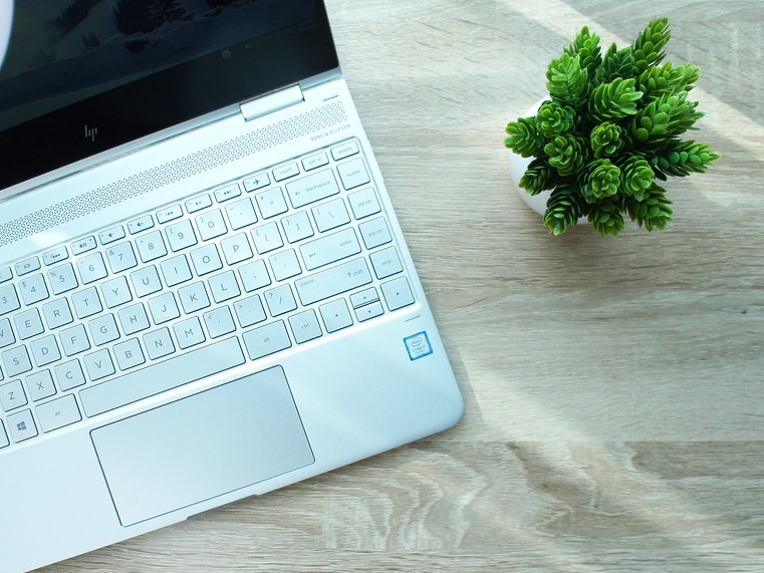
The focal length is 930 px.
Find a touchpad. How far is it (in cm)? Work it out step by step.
Pixel: (203, 447)
Edge pixels: (106, 480), (297, 413)
Size in the image = √((297 − 106)² + (480 − 413)²) = 202 px
Physical size ≈ 12.1 cm
Distance = focal length × physical size / size in the image = 930 × 12.1 / 202 = 55.7 cm
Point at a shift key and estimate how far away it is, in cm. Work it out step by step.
Pixel: (333, 281)
Edge pixels: (298, 294), (369, 268)
Size in the image = √((369 − 298)² + (294 − 268)²) = 76 px
Physical size ≈ 4.4 cm
Distance = focal length × physical size / size in the image = 930 × 4.4 / 76 = 53.8 cm
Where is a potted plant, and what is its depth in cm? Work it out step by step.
Pixel: (609, 132)
Edge pixels: (558, 234), (668, 22)
Size in the image = √((668 − 558)² + (234 − 22)²) = 239 px
Physical size ≈ 12.5 cm
Distance = focal length × physical size / size in the image = 930 × 12.5 / 239 = 48.6 cm
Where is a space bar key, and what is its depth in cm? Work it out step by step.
Pixel: (162, 376)
Edge pixels: (81, 403), (240, 349)
Size in the image = √((240 − 81)² + (403 − 349)²) = 168 px
Physical size ≈ 10.0 cm
Distance = focal length × physical size / size in the image = 930 × 10.0 / 168 = 55.4 cm
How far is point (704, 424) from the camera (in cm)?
56.4
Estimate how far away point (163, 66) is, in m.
0.530
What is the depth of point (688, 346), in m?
0.569
